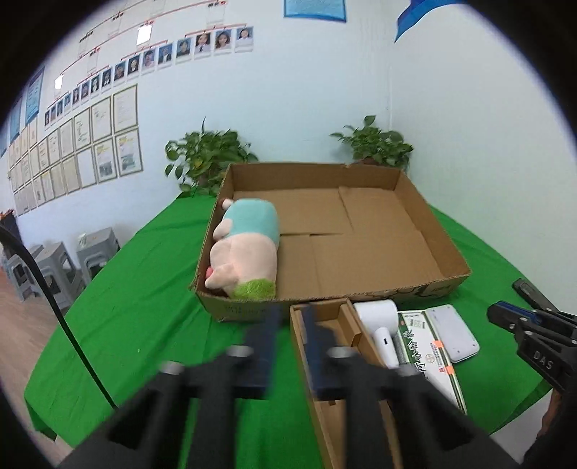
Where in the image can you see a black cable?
[53,306]

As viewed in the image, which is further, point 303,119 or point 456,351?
point 303,119

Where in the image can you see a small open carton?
[325,324]

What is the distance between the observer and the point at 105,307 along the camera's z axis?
283 mm

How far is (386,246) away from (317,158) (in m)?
1.112

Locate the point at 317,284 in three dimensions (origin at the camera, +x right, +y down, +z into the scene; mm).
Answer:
(40, 54, 320)

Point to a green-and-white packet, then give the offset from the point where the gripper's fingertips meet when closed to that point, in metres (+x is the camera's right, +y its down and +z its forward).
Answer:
(422, 347), offset (0.153, 0.080, 0.070)

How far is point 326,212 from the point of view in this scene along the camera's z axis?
0.446 metres

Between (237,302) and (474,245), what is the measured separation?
635 millimetres

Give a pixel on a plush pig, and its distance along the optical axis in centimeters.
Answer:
(249, 249), 26.9 centimeters

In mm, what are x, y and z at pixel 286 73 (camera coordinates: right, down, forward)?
(-20, -1078, 1047)

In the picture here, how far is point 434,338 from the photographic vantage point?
0.207m

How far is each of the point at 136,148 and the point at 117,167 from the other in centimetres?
24.7

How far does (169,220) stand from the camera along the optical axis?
2.072 ft

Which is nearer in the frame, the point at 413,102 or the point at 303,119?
the point at 413,102

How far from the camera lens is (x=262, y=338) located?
0.090 meters

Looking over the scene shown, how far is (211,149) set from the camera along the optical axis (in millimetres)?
987

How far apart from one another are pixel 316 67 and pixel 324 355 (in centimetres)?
150.0

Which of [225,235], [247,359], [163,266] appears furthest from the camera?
[163,266]

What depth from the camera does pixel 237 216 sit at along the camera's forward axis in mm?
301

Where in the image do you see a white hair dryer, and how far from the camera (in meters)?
(378, 316), 0.230 meters

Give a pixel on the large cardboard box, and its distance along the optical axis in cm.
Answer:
(425, 224), 39.4 cm

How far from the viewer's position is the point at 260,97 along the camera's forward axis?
1.131m
